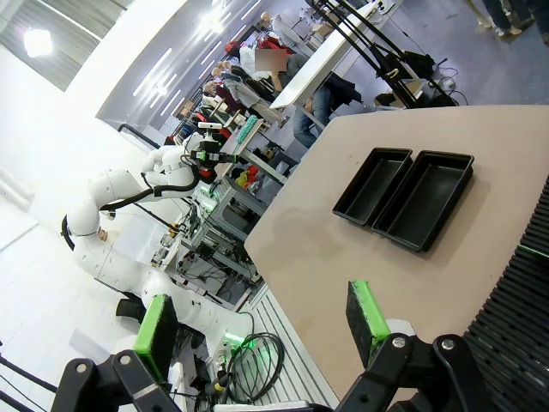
I need to know: is point (509, 226) nearer the camera than the trays at (424, 199) is? Yes or no? -> Yes
How far is point (372, 354) from the trays at (424, 199)? -> Around 0.49 meters
Farther one, point (454, 50) or point (372, 354)? -> Point (454, 50)
